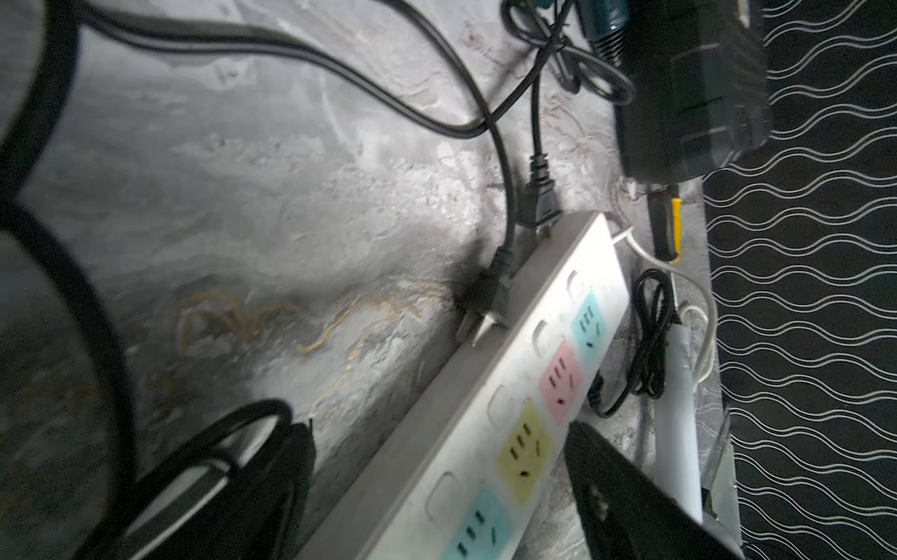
the strip near <486, 436> lateral offset ... right: 19 millimeters
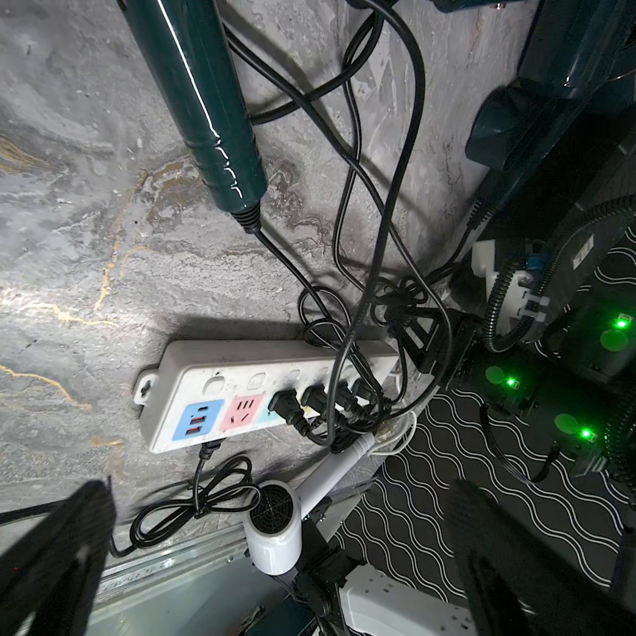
the white power strip near <176, 374> lateral offset ... left: 69 millimeters
